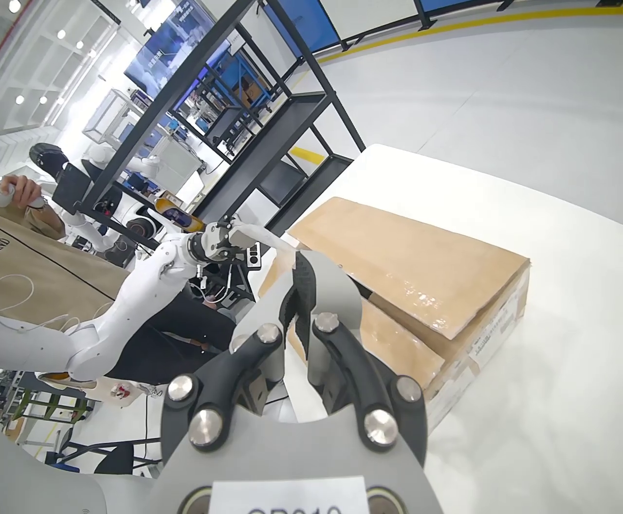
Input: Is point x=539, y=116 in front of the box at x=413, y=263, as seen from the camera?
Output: Nope
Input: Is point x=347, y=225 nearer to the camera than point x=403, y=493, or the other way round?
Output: Point x=403, y=493.
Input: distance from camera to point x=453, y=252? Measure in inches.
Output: It's 9.7 inches away.
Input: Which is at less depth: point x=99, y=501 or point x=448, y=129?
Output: The nearer one is point x=99, y=501.
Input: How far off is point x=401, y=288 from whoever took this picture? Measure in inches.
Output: It's 9.8 inches away.
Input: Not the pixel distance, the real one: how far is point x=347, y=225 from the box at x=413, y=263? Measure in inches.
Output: About 4.9 inches apart.
